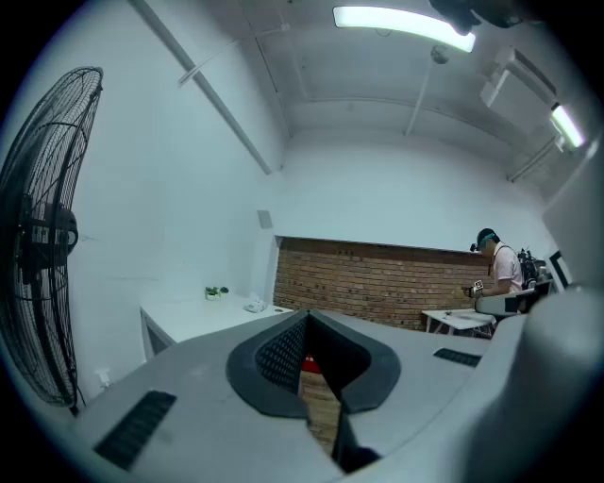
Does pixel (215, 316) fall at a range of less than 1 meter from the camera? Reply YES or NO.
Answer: YES
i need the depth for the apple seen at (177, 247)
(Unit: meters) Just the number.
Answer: no apple in view
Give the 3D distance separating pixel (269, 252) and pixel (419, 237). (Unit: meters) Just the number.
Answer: 1.547
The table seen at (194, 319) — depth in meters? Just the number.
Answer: 0.550
